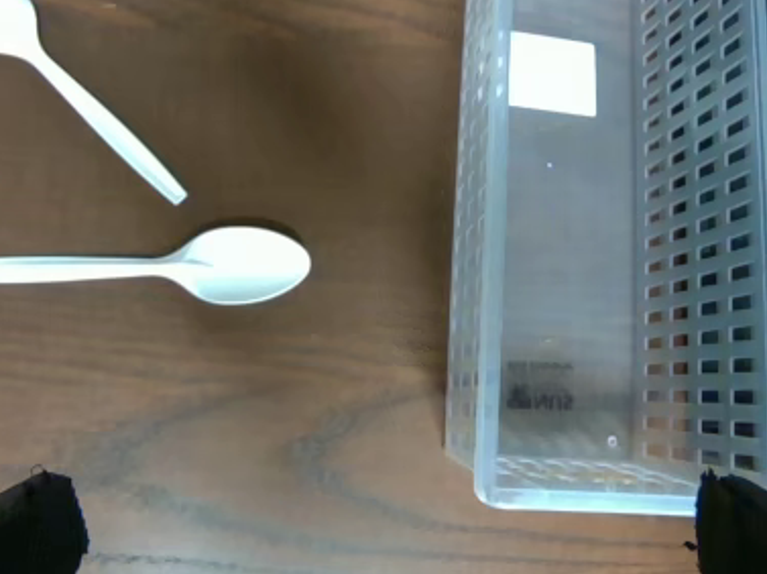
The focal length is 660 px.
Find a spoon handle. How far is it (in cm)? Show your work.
Position in the image: (116, 135)
Edges: (41, 55), (180, 201)
Apparent size = √((180 − 41)² + (201 − 55)²) = 202 px
Actual size ≈ 9.8 cm
Depth = focal length × actual size ÷ apparent size = 660 × 9.8 ÷ 202 = 32.0 cm
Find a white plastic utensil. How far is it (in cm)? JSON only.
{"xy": [243, 265], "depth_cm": 31.5}
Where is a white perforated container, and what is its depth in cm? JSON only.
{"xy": [613, 330], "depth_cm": 35.3}
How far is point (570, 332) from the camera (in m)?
0.349
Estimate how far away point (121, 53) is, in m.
0.329
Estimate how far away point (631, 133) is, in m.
0.376
